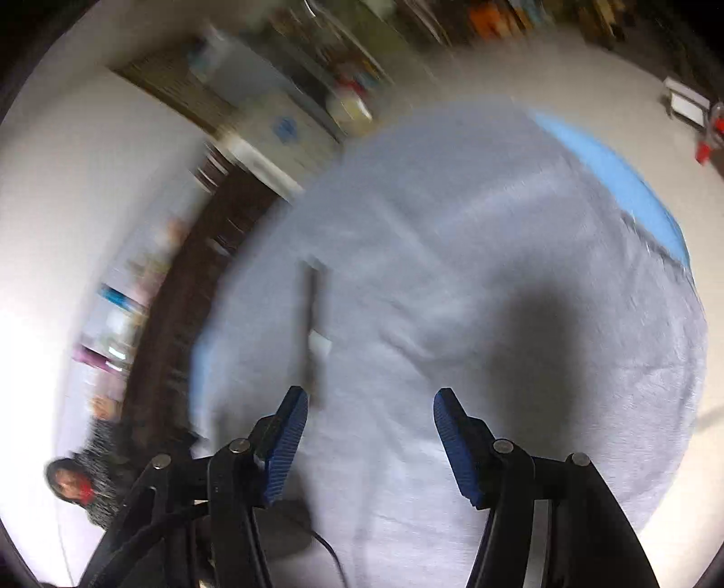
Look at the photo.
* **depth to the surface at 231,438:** 42.2 cm
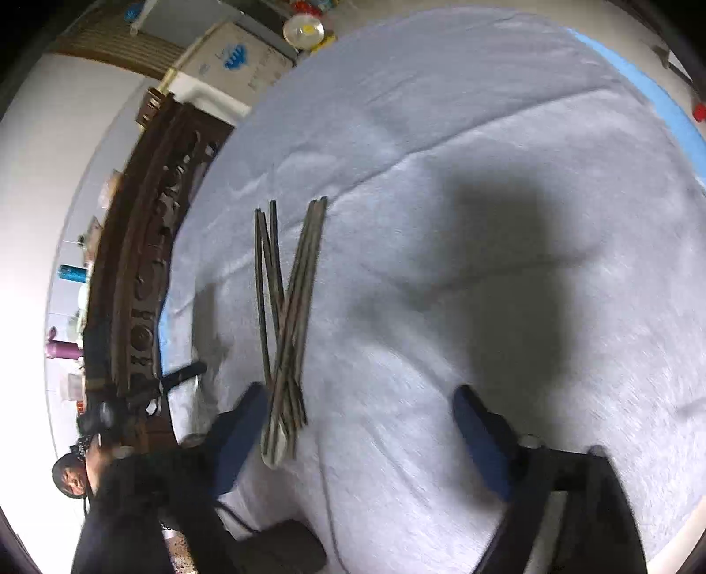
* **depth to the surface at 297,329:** 27.7 cm
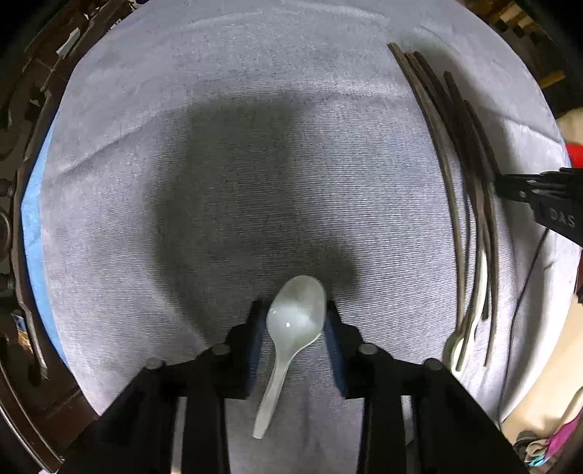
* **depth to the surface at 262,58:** 11.9 cm
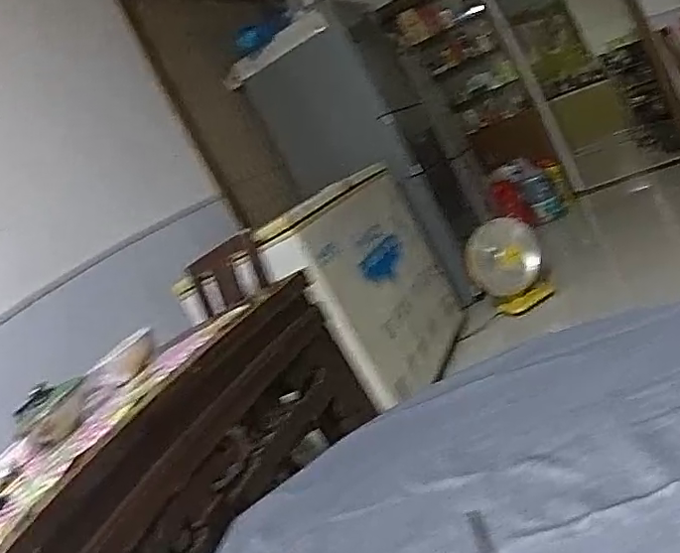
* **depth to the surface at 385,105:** 298.5 cm
